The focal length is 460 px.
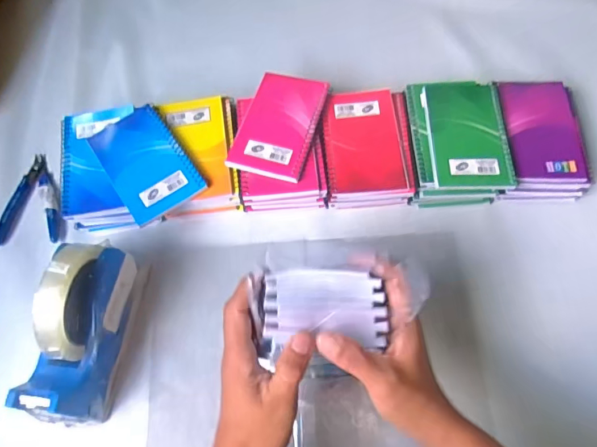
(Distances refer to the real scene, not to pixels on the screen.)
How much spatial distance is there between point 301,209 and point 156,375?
23.2 cm

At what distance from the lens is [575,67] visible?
1.934ft

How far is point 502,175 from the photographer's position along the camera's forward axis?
473 millimetres

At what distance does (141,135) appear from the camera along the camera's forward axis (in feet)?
1.643

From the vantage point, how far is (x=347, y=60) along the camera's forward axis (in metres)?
0.591

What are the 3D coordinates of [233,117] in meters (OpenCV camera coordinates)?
(-0.074, -0.120, 0.516)

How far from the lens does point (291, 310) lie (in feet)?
1.103

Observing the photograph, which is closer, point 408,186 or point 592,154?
point 408,186

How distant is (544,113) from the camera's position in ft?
1.661

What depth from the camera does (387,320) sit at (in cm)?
33.6

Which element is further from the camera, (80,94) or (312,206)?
(80,94)

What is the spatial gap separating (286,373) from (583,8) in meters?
0.627

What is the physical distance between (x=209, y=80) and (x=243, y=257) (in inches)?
10.15

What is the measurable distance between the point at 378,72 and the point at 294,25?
0.137m

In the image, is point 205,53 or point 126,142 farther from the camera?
point 205,53

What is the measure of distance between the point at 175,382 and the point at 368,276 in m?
0.234

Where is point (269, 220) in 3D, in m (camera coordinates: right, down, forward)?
(-0.033, -0.004, 0.514)

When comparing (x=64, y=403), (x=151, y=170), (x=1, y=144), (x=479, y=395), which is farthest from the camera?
(x=1, y=144)

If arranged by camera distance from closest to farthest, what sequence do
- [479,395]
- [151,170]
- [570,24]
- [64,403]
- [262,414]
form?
[262,414] → [64,403] → [479,395] → [151,170] → [570,24]

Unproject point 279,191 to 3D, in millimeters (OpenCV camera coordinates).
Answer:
(-21, -34, 481)

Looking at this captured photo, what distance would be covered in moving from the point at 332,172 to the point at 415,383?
0.237 metres

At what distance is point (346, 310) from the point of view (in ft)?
1.116

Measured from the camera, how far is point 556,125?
497 millimetres
